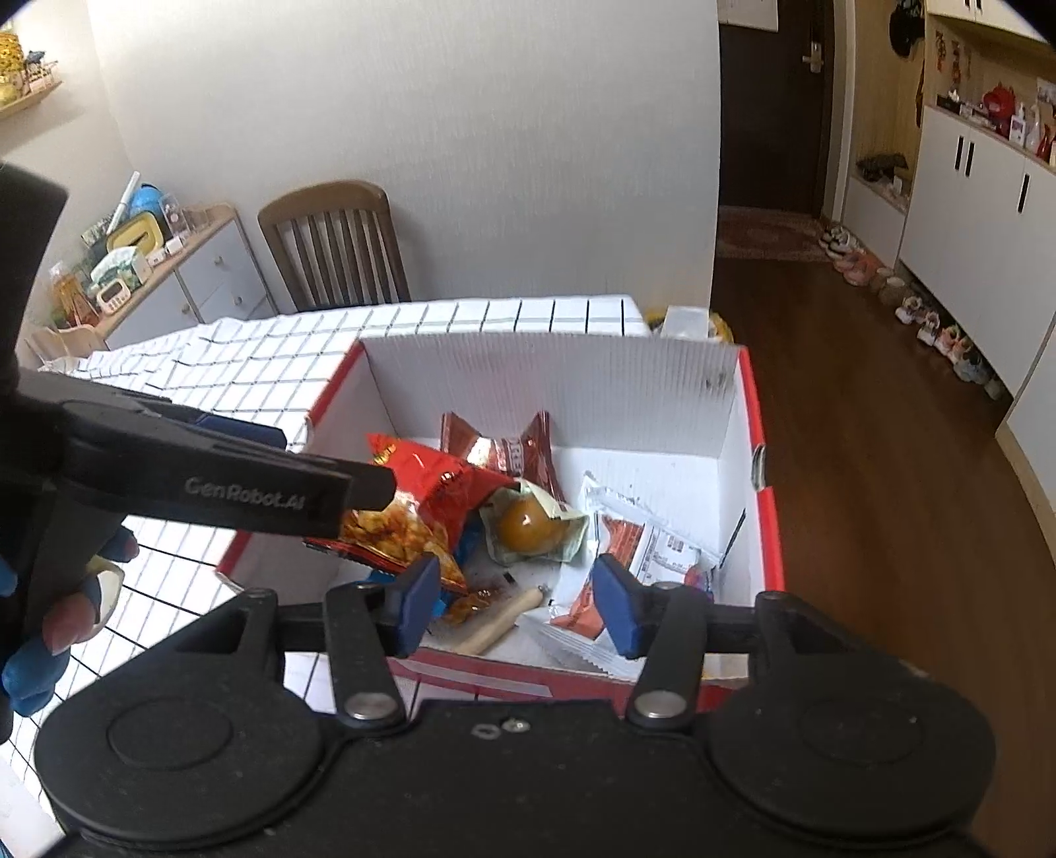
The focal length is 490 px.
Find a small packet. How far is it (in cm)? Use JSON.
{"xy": [526, 523], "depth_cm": 30.3}
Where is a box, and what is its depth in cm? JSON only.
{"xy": [661, 418], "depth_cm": 34.8}
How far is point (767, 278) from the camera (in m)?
1.931
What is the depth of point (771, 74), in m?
1.765
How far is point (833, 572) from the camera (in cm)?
100.4
